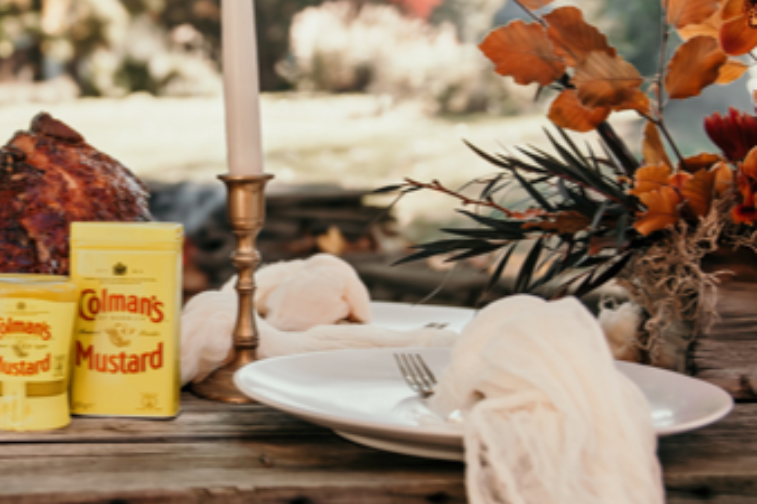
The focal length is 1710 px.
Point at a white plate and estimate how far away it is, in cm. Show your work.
Position in the image: (406, 422)
Edges: (236, 381), (729, 408)
Span in pixels = sqrt((729 - 236)^2 + (408 - 381)^2) = 494 px
Physical span ≈ 27.1 cm
Distance = focal length * physical span / span in pixels = 1710 * 27.1 / 494 = 93.8 cm
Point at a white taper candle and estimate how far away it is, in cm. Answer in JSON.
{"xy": [236, 7], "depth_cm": 100.3}
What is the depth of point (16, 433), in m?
0.951
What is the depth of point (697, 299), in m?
1.035
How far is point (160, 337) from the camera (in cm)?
95.8
